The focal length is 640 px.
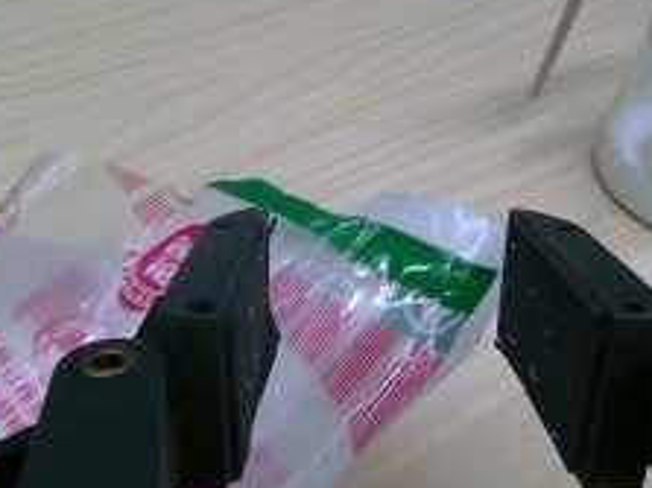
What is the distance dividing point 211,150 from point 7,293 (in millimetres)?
121

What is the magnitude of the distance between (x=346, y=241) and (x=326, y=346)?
0.028 m

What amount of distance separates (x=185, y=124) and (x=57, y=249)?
0.120 metres

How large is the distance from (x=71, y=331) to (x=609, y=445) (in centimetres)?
12.1

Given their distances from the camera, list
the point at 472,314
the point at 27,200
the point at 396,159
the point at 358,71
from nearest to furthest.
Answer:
the point at 472,314 → the point at 27,200 → the point at 396,159 → the point at 358,71

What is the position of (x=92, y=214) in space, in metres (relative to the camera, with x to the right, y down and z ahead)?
(-0.060, -0.007, 0.166)

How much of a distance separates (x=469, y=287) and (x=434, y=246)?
0.014 metres

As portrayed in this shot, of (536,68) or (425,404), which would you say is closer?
(425,404)

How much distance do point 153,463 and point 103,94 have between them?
25.1 cm

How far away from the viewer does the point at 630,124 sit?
0.228 m

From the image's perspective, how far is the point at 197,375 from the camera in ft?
0.251

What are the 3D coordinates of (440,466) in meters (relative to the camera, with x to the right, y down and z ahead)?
(0.032, 0.062, 0.174)

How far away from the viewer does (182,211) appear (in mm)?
177

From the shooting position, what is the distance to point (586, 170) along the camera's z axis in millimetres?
255

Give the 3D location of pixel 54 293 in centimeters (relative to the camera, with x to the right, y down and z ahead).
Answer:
(-6.5, 1.2, 15.5)

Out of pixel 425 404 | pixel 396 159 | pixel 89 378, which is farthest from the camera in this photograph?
pixel 396 159

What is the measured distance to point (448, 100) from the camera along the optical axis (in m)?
0.282

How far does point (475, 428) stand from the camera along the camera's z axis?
181mm

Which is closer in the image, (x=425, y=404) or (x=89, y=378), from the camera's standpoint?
(x=89, y=378)

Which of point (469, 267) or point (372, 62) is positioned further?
point (372, 62)

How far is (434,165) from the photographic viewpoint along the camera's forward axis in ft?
0.834

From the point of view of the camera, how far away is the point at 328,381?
137 mm

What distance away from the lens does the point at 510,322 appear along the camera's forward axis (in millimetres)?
107
